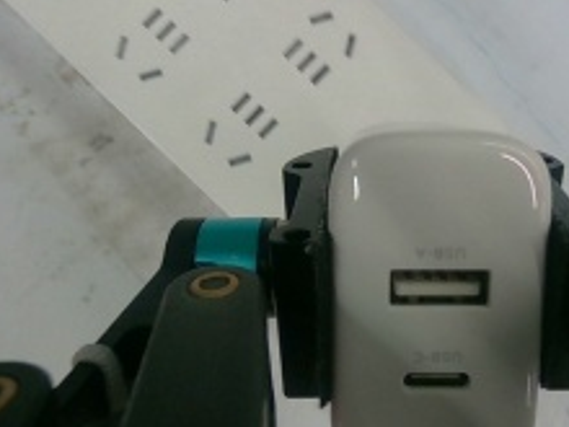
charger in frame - YES
